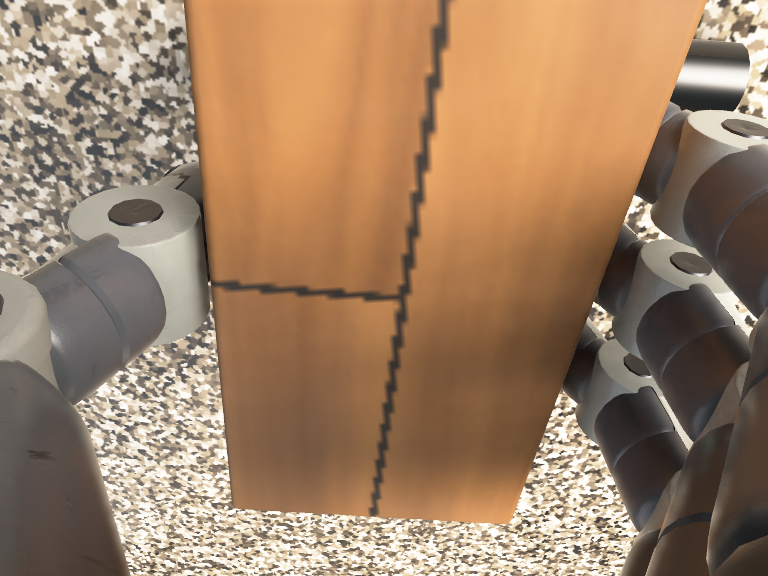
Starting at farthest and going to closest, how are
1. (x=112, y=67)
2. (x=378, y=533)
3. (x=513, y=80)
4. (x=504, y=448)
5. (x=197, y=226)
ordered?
(x=378, y=533), (x=112, y=67), (x=504, y=448), (x=197, y=226), (x=513, y=80)

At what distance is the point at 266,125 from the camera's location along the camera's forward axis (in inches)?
4.14

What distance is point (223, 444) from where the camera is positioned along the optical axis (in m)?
0.445

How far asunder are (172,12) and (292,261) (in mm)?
204

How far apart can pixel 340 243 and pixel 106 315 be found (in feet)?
0.145

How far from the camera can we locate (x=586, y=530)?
1.615 ft

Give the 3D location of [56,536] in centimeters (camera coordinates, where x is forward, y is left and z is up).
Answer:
(7.1, 3.7, -2.8)

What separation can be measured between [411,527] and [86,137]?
370mm

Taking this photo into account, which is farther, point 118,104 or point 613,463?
point 118,104

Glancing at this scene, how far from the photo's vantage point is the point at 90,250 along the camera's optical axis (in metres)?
0.114

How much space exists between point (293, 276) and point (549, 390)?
0.215 ft

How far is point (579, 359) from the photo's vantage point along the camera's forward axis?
158mm

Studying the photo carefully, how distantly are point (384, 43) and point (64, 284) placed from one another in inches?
2.67

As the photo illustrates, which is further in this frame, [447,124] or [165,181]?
[165,181]

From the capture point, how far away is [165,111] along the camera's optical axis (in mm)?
299

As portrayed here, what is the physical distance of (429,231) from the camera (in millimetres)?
118

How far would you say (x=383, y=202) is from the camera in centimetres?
11.4

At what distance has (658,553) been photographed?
0.285 ft

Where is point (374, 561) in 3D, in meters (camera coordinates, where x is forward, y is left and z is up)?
(0.529, 0.008, -0.234)

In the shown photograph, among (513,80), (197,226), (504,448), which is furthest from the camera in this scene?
(504,448)

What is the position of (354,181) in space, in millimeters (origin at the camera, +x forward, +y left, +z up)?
(112, 5, 19)

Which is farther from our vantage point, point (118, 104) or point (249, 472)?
point (118, 104)
